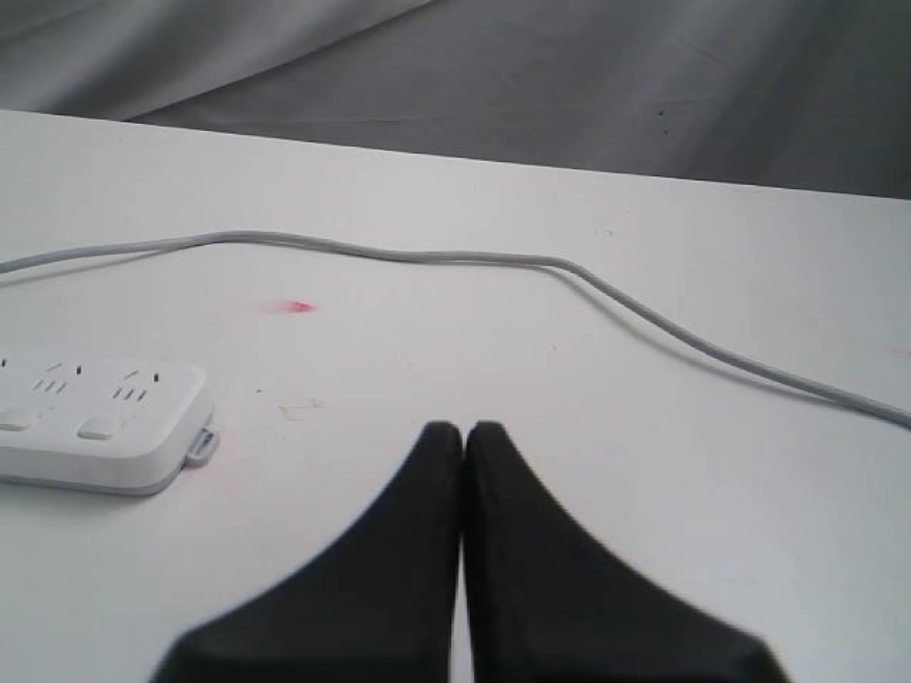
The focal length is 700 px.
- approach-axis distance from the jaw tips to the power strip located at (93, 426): 20 cm
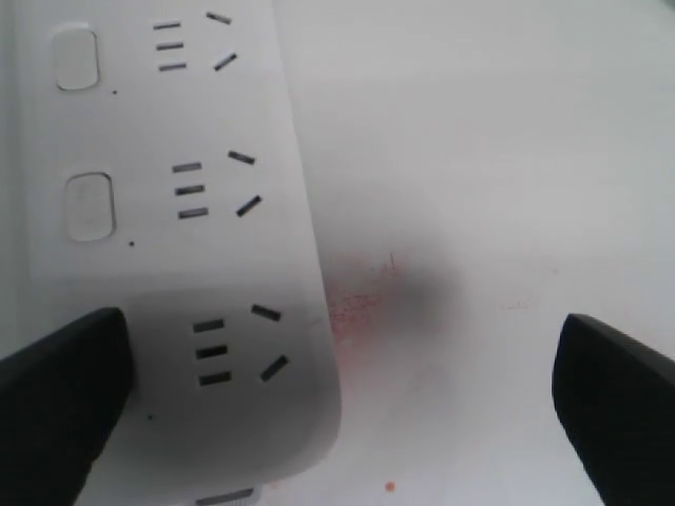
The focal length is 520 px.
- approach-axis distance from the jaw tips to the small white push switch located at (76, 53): 4 cm
